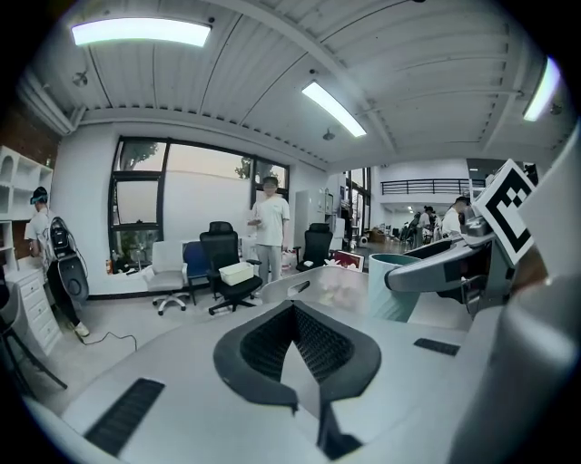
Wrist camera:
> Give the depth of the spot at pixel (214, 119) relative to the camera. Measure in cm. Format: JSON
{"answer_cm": 172.6}
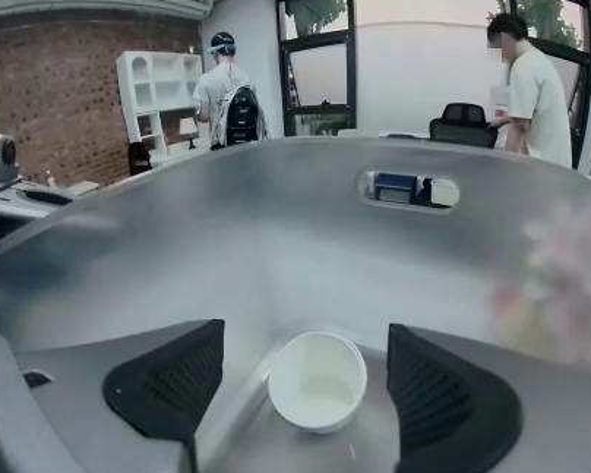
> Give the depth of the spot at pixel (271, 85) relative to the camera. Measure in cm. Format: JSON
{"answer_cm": 228.5}
